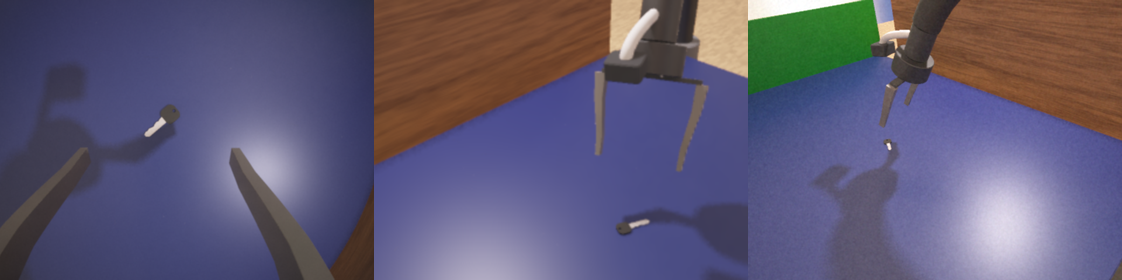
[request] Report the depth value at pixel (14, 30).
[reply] 0.211 metres.
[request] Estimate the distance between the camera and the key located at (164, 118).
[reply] 0.216 metres.
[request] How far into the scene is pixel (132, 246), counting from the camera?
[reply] 0.222 metres.
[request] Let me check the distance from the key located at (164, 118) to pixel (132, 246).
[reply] 0.179 metres.
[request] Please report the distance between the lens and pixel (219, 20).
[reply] 0.218 metres.
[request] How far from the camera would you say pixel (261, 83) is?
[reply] 0.220 metres.
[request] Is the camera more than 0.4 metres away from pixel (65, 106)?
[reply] Nope.
